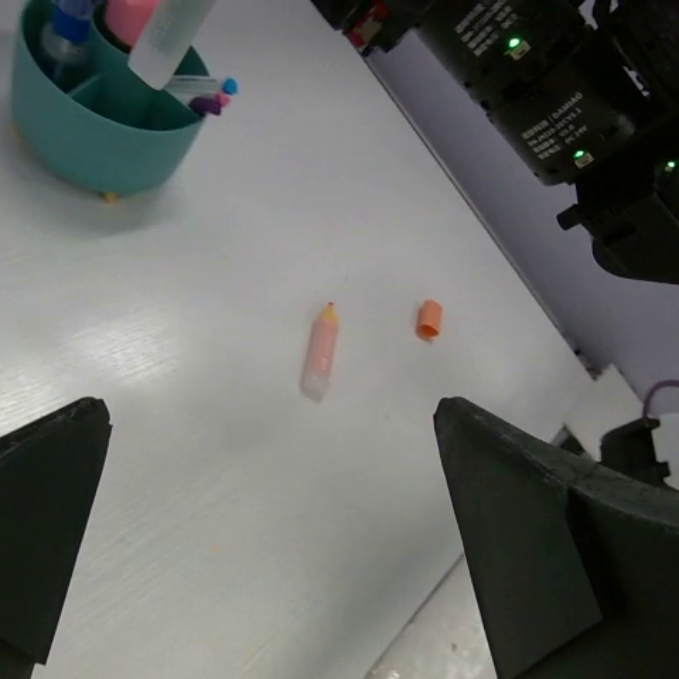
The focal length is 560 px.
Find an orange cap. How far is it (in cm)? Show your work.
Pixel: (432, 310)
Edges: (430, 300), (430, 340)
Size in the image = 340 - 300 = 40 px
Physical size ≈ 4.6 cm
Depth = focal length × physical size / size in the image = 560 × 4.6 / 40 = 64.4 cm
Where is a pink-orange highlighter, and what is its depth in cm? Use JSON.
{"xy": [324, 333], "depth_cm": 51.8}
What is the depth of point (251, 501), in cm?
41.9
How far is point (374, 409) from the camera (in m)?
0.524
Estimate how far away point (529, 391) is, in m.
0.667
